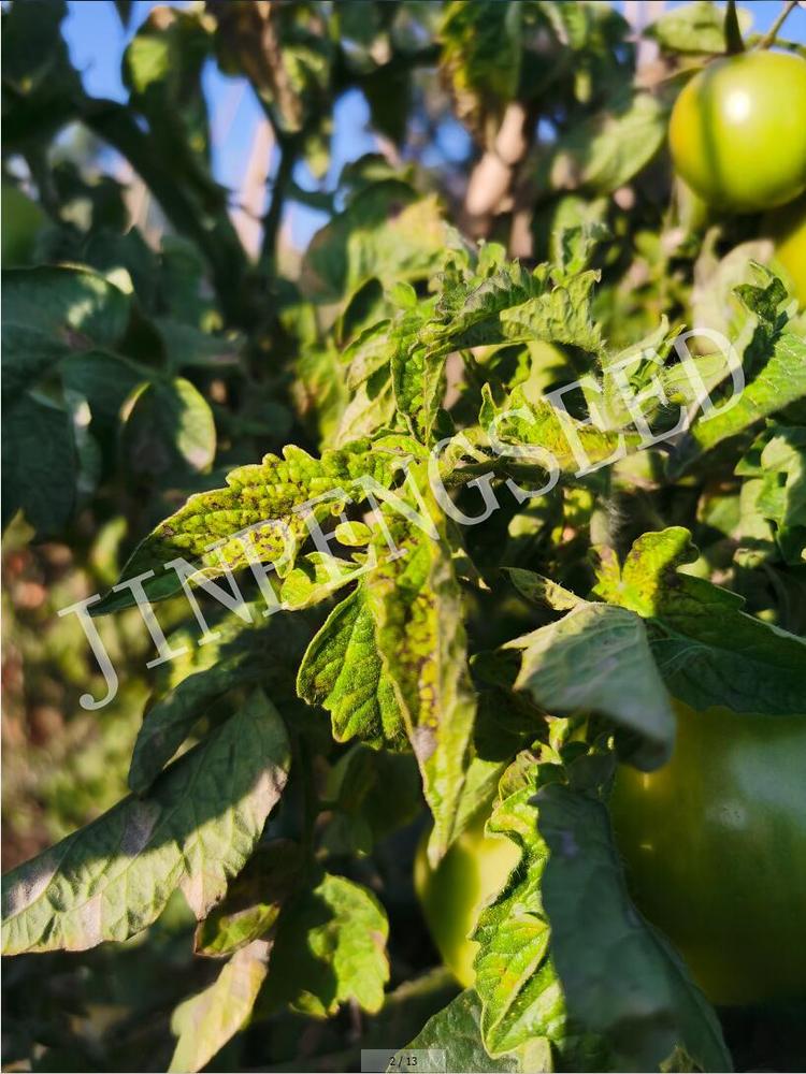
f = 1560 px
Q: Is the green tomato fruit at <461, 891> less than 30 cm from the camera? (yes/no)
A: No.
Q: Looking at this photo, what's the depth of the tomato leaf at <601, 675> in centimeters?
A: 33 cm or so.
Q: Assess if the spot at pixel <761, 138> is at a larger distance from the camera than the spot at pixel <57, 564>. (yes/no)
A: No.
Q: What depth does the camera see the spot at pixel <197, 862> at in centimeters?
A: 44 cm or so.
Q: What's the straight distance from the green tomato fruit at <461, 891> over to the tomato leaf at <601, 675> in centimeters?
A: 17 cm or so.
